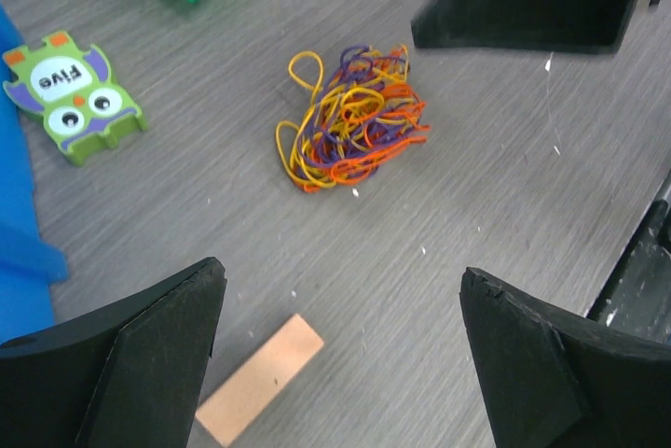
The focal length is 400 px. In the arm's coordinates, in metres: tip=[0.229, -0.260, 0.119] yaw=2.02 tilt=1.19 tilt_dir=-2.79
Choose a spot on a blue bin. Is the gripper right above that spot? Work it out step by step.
Blue bin: pixel (7, 265)
Going straight down, the gripper lands at: (300, 306)
Error right in the picture ≈ -0.129 m
Error up in the picture ≈ 0.004 m
Picture right, in the arm's axes = (cos(yaw), sin(yaw)) = (cos(2.02), sin(2.02)) = (-0.434, 0.901)
Picture up, in the arm's axes = (-sin(yaw), cos(yaw)) = (-0.901, -0.434)
Move = error right × picture right + error up × picture up = -0.129 × (-0.434, 0.901) + 0.004 × (-0.901, -0.434) = (0.052, -0.118) m
Target = tip + move = (0.229, -0.260) + (0.052, -0.118) = (0.281, -0.378) m
Length of the move = √(0.052² + (-0.118)²) = 0.129 m
Lined up (within 0.02 m)? 0.129 ≥ 0.02, so no
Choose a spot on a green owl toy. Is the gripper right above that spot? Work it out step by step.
Green owl toy: pixel (65, 89)
Going straight down, the gripper lands at: (300, 306)
Error right in the picture ≈ -0.143 m
Error up in the picture ≈ 0.114 m
Picture right, in the arm's axes = (cos(yaw), sin(yaw)) = (cos(2.02), sin(2.02)) = (-0.434, 0.901)
Picture up, in the arm's axes = (-sin(yaw), cos(yaw)) = (-0.901, -0.434)
Move = error right × picture right + error up × picture up = -0.143 × (-0.434, 0.901) + 0.114 × (-0.901, -0.434) = (-0.041, -0.178) m
Target = tip + move = (0.229, -0.260) + (-0.041, -0.178) = (0.188, -0.438) m
Length of the move = √((-0.041)² + (-0.178)²) = 0.183 m
Lined up (within 0.02 m)? 0.183 ≥ 0.02, so no
